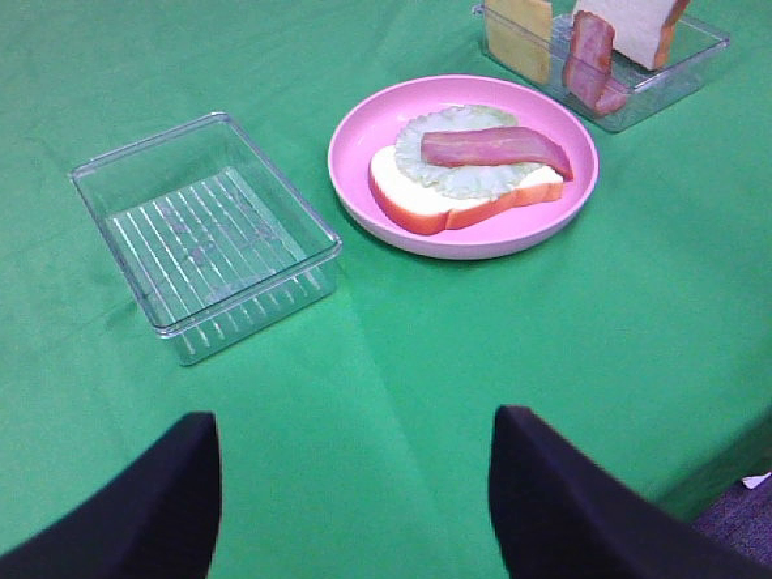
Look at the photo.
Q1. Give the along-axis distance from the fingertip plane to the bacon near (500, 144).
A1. roughly 42.0 centimetres

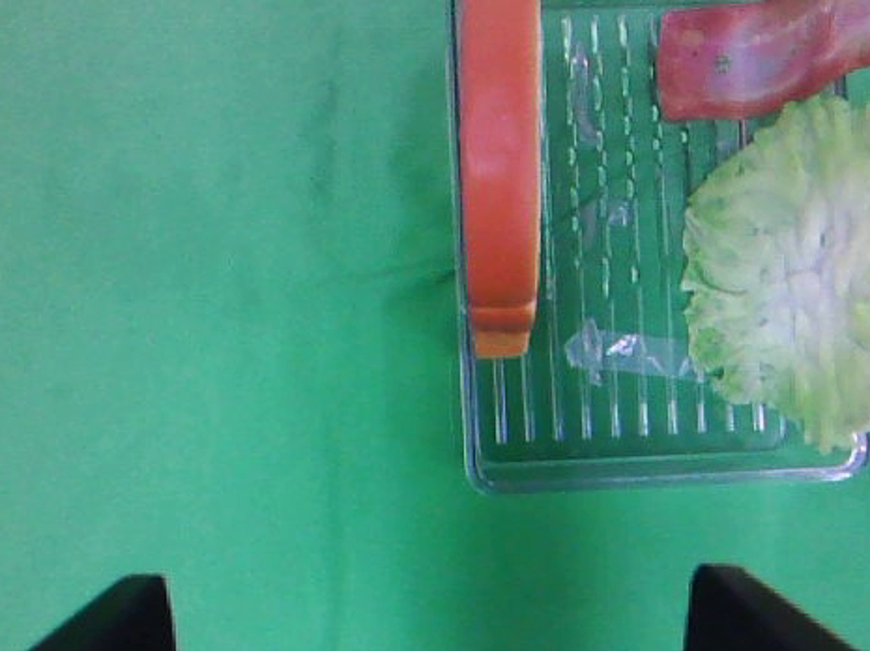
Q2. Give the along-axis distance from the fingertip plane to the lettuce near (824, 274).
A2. roughly 21.3 centimetres

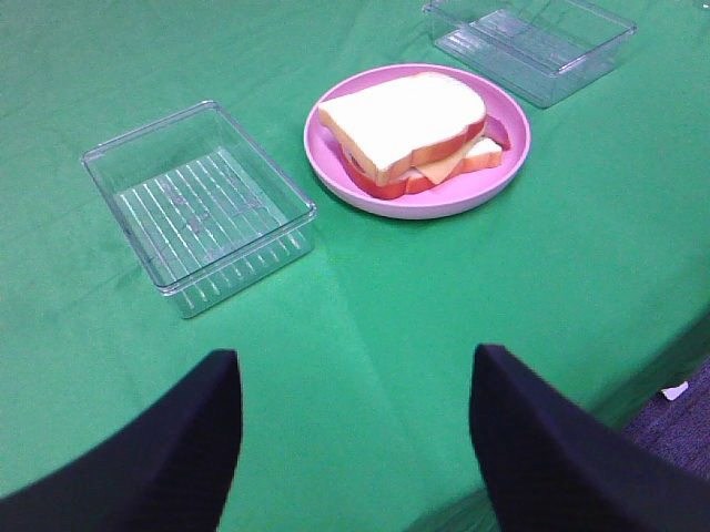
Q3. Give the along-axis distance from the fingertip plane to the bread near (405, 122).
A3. roughly 39.4 centimetres

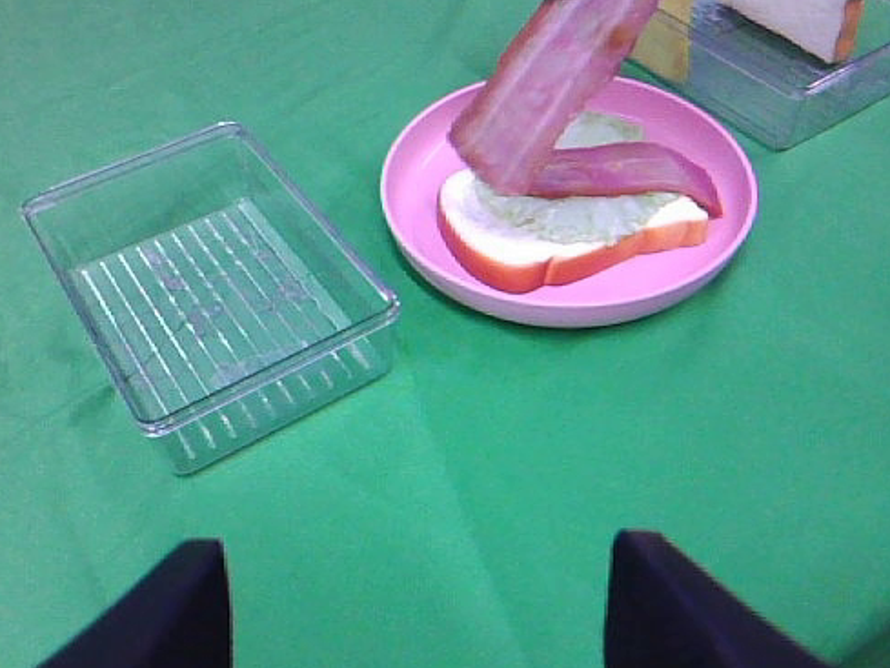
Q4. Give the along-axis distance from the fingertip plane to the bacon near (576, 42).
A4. roughly 35.2 centimetres

